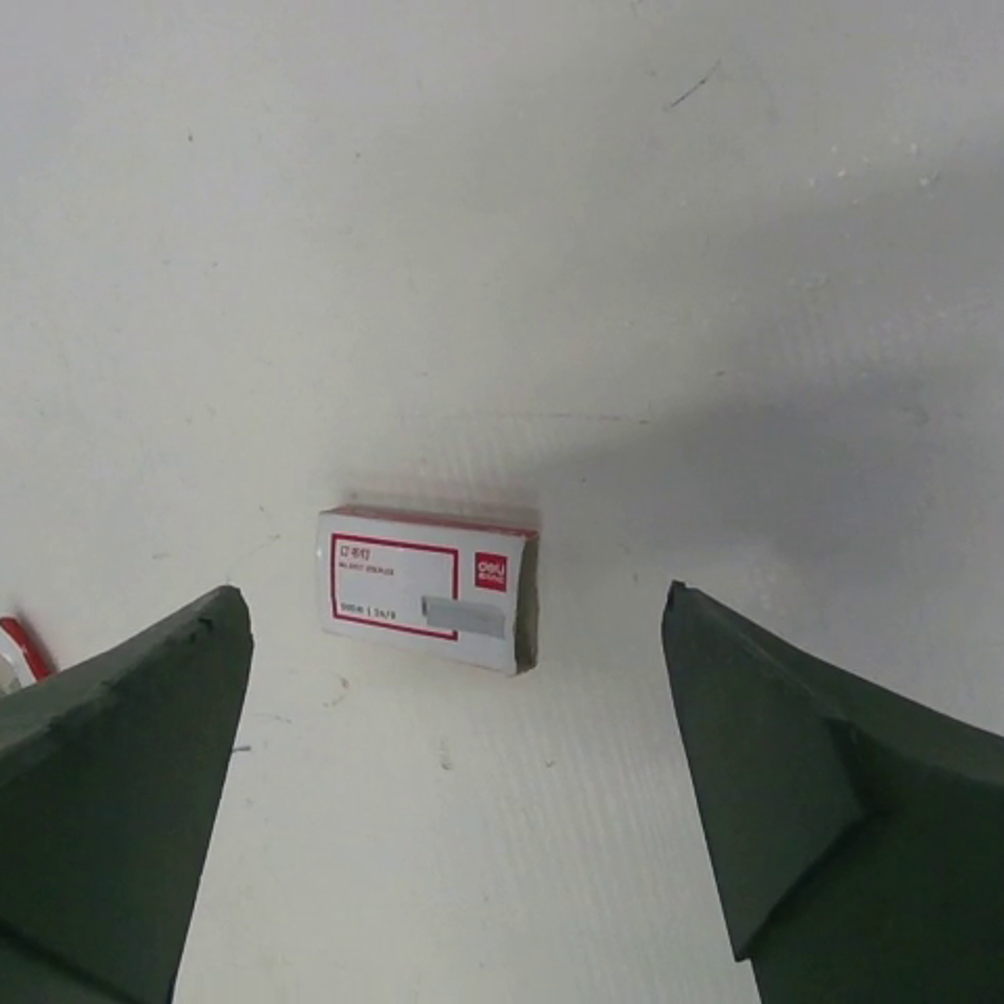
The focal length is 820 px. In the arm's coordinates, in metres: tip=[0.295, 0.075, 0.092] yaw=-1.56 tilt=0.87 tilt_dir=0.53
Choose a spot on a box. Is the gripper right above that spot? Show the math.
Box: pixel (423, 584)
Where the gripper would land: (607, 537)
Error right in the image ≈ -0.049 m
Error up in the image ≈ -0.016 m
Image right, in the arm's axes = (cos(yaw), sin(yaw)) = (cos(-1.56), sin(-1.56)) = (0.011, -1.000)
Image up, in the arm's axes = (-sin(yaw), cos(yaw)) = (1.000, 0.011)
Move = error right × image right + error up × image up = -0.049 × (0.011, -1.000) + (-0.016) × (1.000, 0.011) = (-0.017, 0.049) m
Target = tip + move = (0.295, 0.075) + (-0.017, 0.049) = (0.278, 0.124) m
Distance to move = √((-0.017)² + 0.049²) = 0.052 m
Lined up (within 0.02 m)? 0.052 ≥ 0.02, so no
